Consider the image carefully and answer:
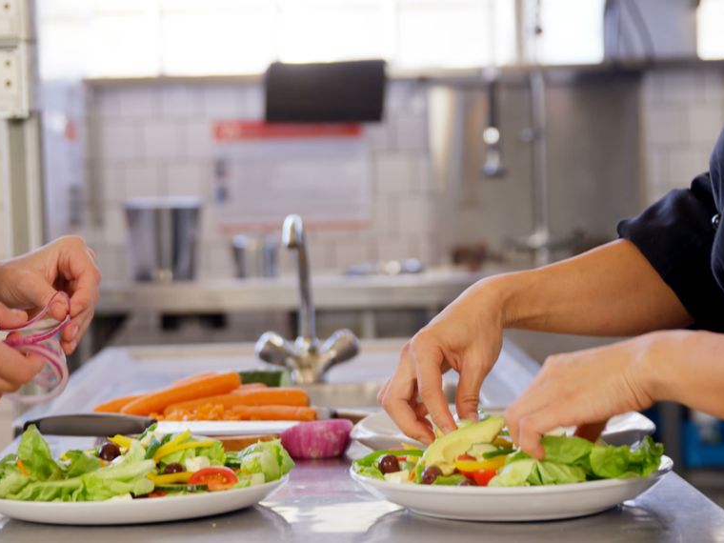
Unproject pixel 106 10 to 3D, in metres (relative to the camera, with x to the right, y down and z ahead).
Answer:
(-1.29, -1.32, 5.87)

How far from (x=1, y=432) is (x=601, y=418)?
328 cm

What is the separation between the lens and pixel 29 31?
259cm

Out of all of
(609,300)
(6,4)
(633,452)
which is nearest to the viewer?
(633,452)

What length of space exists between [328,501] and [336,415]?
511 millimetres

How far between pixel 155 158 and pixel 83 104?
1.66 feet

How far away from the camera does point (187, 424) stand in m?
1.59

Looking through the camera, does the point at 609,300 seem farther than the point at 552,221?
No

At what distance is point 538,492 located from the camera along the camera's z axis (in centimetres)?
106

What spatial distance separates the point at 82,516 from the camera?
3.64ft

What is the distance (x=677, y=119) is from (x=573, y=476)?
5161mm

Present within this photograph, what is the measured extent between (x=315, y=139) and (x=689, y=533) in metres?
4.80

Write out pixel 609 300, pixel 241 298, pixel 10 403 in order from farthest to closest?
pixel 241 298 > pixel 10 403 > pixel 609 300

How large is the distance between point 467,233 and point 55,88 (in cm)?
197

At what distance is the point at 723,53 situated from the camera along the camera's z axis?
19.9 feet

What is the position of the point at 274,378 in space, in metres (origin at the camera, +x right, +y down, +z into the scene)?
(-0.15, 0.19, 2.03)

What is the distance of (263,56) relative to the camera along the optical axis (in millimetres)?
5939

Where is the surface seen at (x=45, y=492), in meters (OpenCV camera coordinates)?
(-0.31, 0.21, 1.12)

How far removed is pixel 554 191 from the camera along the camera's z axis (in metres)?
5.28

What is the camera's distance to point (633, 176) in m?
5.26

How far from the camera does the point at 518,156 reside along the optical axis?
532cm

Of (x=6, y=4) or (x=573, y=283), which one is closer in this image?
(x=573, y=283)

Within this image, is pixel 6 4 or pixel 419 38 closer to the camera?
pixel 6 4
